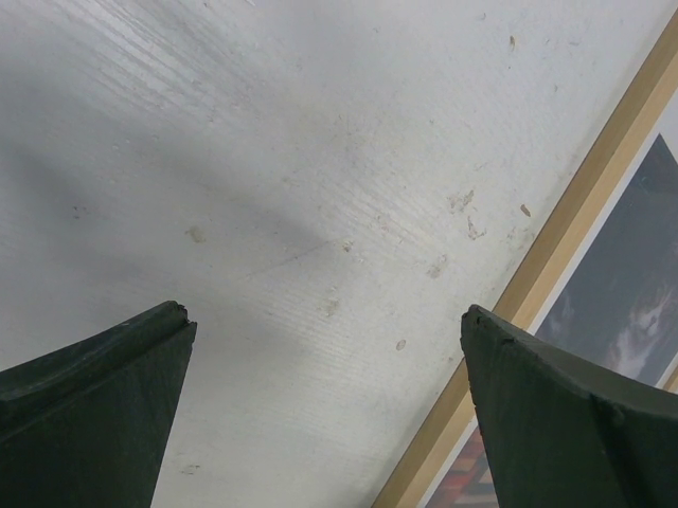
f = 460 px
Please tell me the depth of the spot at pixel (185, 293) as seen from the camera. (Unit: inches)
About 7.3 inches from the camera.
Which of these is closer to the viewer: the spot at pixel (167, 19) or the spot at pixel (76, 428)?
That's the spot at pixel (76, 428).
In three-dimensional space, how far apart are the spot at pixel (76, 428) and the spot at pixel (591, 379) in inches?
Just about 3.8 inches.
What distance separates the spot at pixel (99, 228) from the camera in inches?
Around 6.3 inches.
